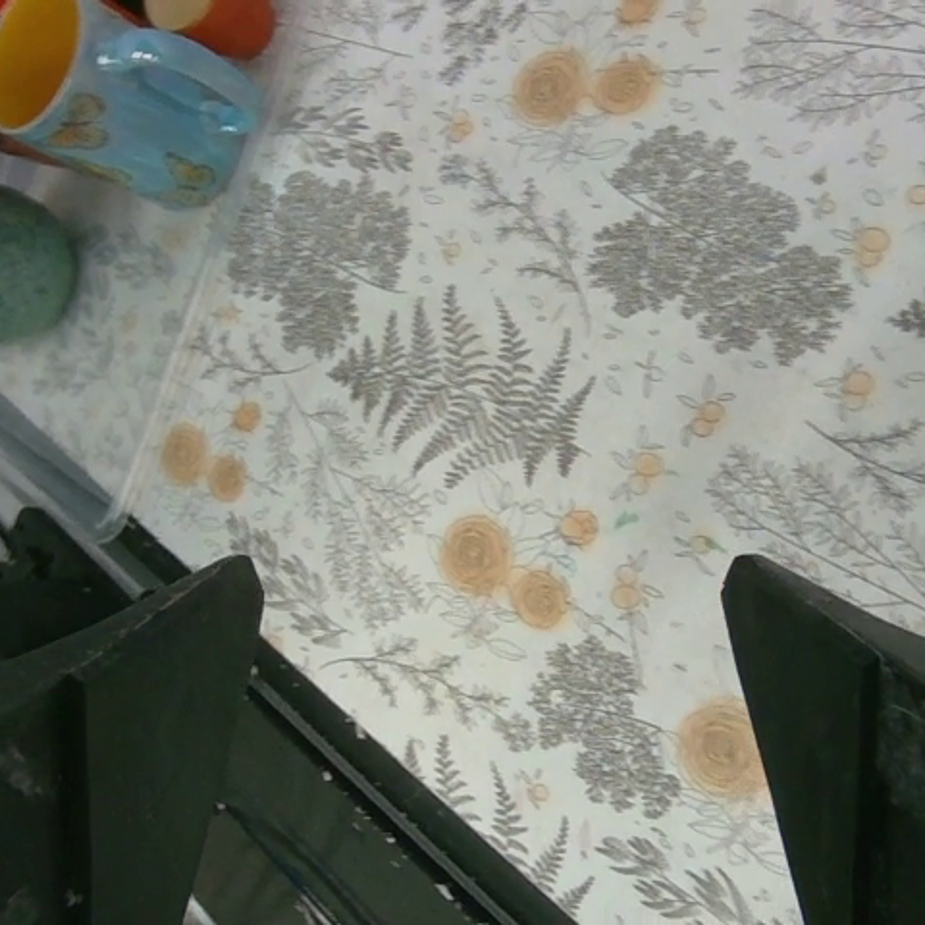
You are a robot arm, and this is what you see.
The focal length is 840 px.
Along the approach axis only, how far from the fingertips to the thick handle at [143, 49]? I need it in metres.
~0.347 metres.
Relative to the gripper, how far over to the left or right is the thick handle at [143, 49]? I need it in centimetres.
Left by 17.6 centimetres.
